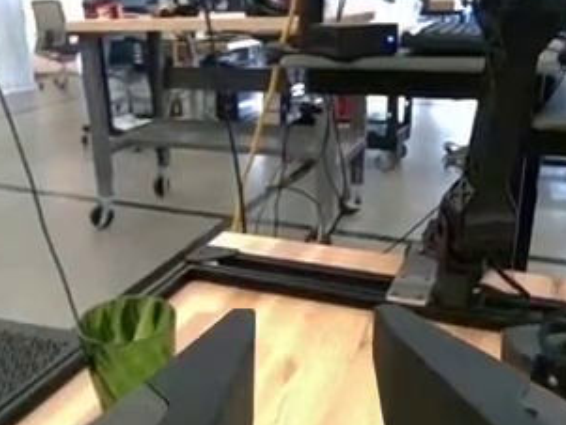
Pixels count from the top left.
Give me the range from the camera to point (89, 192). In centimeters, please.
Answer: Somewhere near 376.6 cm.
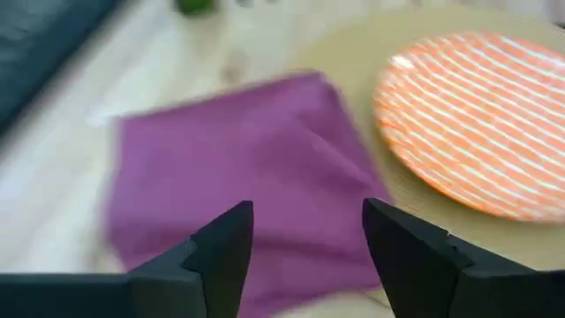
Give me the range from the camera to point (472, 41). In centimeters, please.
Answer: Somewhere near 33.0 cm.
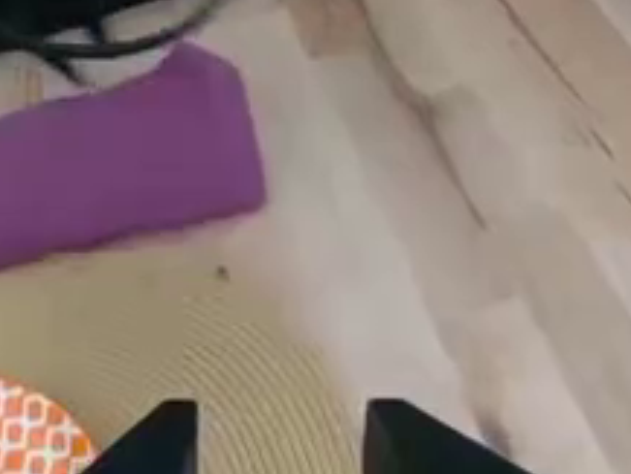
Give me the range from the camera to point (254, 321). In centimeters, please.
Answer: Somewhere near 49.1 cm.
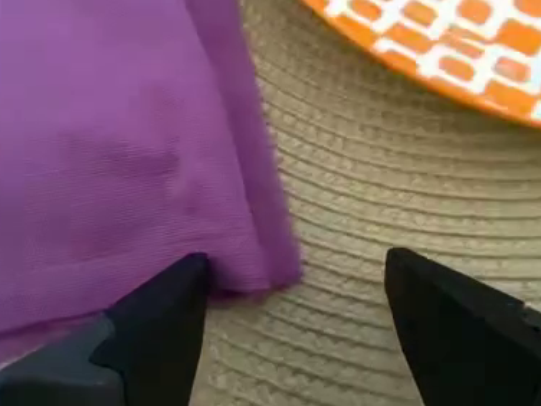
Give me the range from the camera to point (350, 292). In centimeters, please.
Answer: Somewhere near 11.6 cm.
